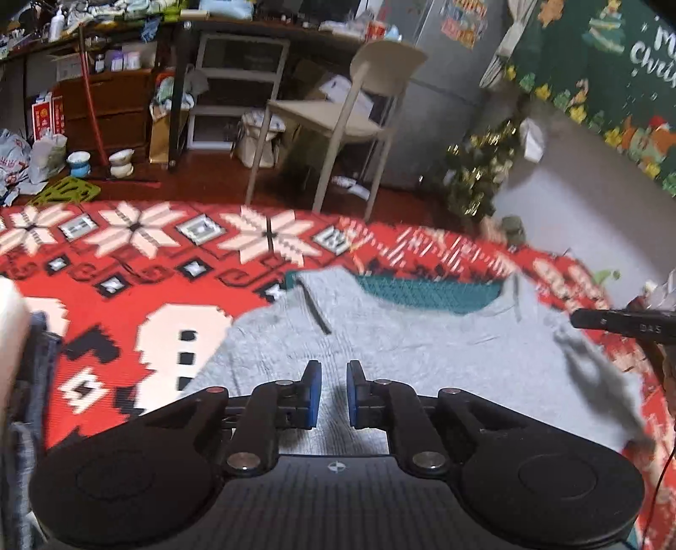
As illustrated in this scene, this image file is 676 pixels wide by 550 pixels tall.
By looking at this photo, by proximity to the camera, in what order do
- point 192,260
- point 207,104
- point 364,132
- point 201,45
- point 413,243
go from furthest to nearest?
point 207,104
point 201,45
point 364,132
point 413,243
point 192,260

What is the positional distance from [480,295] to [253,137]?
1394 millimetres

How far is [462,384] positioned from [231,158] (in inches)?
63.10

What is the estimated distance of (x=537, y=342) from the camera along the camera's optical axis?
27.1 centimetres

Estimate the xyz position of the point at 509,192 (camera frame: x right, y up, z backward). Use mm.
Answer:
(869, 517, -1365)

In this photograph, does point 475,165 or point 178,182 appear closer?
point 178,182

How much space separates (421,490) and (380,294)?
0.225 m

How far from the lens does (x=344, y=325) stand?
218 millimetres

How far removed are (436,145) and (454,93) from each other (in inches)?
12.52

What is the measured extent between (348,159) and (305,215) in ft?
4.365

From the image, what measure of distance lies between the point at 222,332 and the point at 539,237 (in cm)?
147.8

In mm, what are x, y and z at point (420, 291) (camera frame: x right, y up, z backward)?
(78, 4, -292)

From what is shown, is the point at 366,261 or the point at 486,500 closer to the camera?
the point at 486,500

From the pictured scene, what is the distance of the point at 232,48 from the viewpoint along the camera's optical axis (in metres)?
1.144

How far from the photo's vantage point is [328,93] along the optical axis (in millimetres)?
1242

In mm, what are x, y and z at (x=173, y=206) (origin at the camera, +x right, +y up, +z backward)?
(-167, 90, -280)

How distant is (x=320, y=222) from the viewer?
1.073 feet

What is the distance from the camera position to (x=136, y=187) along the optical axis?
1104 mm

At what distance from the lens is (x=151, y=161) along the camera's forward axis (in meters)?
1.235

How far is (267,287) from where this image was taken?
0.243 meters

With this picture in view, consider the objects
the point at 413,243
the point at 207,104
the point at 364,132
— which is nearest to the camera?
the point at 413,243

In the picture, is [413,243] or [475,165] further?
[475,165]

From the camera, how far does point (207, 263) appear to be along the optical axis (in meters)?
0.242
